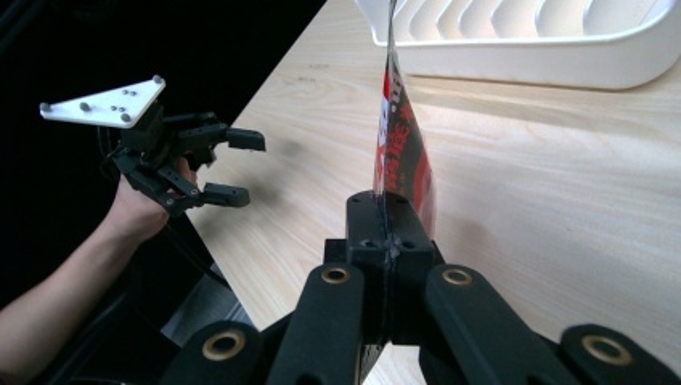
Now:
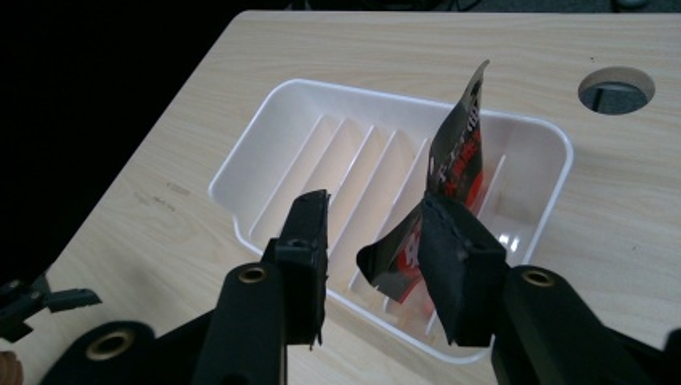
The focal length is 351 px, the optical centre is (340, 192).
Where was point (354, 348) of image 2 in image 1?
[488, 124]
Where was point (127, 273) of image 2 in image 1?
[274, 131]
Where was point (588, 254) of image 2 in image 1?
out of view
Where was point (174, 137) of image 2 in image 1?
[317, 35]
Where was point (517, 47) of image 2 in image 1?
out of view
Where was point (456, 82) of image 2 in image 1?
out of view
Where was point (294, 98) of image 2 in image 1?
out of view
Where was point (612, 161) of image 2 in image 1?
out of view
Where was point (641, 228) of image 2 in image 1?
out of view
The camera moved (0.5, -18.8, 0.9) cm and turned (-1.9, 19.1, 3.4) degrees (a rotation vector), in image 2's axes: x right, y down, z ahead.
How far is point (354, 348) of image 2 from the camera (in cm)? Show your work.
Match in image 1: (488, 124)
Lens distortion: small
Corrected for the turn = (488, 124) rotated by (1.9, -19.1, -3.4) degrees = (359, 113)
Parallax in y = 113 - 348 = -235 px
Pixels from centre = 113 - 192 = -79 px
Depth = (focal length * move down - pixels from centre * move ahead) / parallax = (351 * (-18.8) - (-79) * 0.9) / (-235) = (-6598.8 - (-71.1)) / (-235) = -6527.7 / (-235) = 27.8 cm
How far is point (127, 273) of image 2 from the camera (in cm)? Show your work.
Match in image 1: (274, 131)
Lens distortion: small
Corrected for the turn = (274, 131) rotated by (1.9, -19.1, -3.4) degrees = (134, 118)
Parallax in y = 118 - 273 = -155 px
Pixels from centre = 118 - 192 = -74 px
Depth = (focal length * move down - pixels from centre * move ahead) / parallax = (351 * (-18.8) - (-74) * 0.9) / (-155) = (-6598.8 - (-66.6)) / (-155) = -6532.2 / (-155) = 42.1 cm
